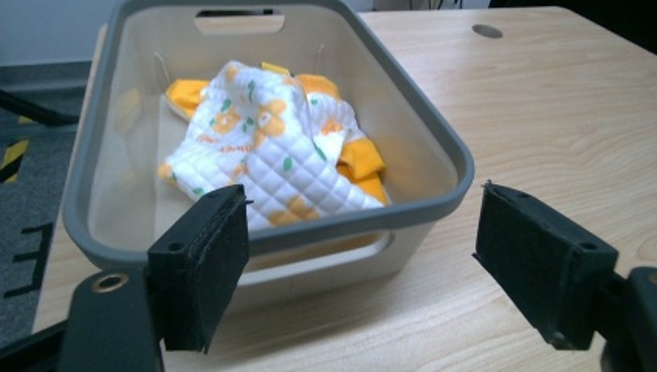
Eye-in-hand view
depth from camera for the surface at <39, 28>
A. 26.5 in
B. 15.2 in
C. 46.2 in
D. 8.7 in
C
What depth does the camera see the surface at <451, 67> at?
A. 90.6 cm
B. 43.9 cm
B
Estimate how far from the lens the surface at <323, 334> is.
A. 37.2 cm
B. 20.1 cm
B
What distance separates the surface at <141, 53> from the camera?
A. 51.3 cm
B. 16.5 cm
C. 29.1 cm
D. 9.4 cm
C
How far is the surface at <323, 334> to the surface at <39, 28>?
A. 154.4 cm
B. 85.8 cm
A
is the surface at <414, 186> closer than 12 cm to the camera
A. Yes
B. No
B
